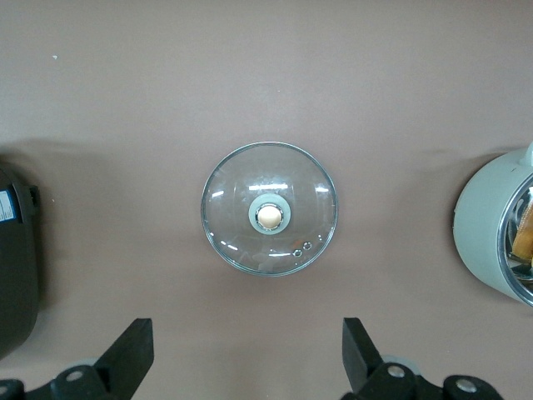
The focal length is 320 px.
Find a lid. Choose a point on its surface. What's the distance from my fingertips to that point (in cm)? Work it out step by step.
Where the fingertips would meet: pixel (248, 325), depth ≈ 16.4 cm
Lid: pixel (269, 199), depth ≈ 53.4 cm
Ahead = object depth − fingertip depth = 53.4 − 16.4 = 37.0 cm
Right of the fingertips ≈ 1.1 cm
Down from the fingertips ≈ -6.9 cm
Straight-line distance = √(ahead² + right² + down²) = √(37.0² + 1.1² + (-6.9)²) = 37.7 cm
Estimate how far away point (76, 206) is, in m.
0.572
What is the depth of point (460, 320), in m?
0.592
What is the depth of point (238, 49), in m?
0.533
